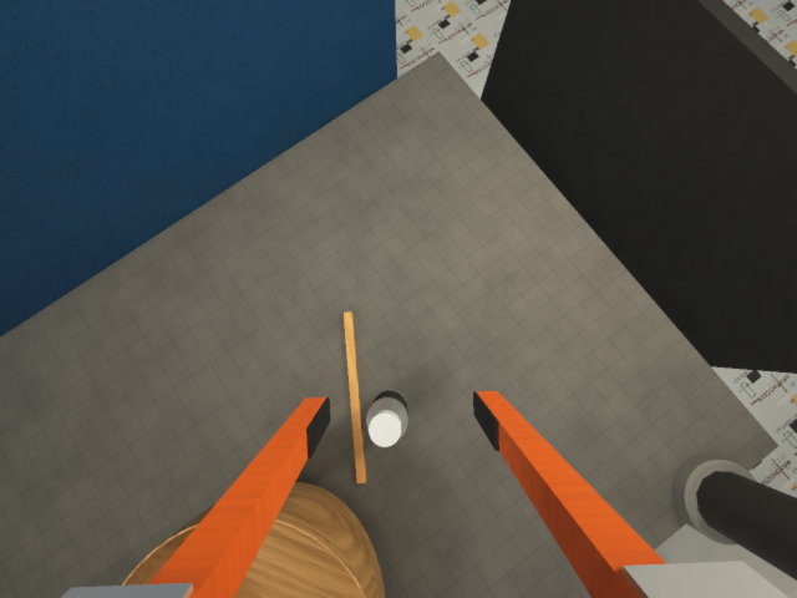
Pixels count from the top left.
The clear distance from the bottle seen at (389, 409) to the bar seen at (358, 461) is 0.016 m.
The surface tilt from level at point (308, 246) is 0°.
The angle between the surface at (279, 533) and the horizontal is 0°.
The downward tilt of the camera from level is 82°.
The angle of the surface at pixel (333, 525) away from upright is 3°.
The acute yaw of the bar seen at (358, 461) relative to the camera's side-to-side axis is 84°.
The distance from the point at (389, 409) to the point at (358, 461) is 0.120 m.
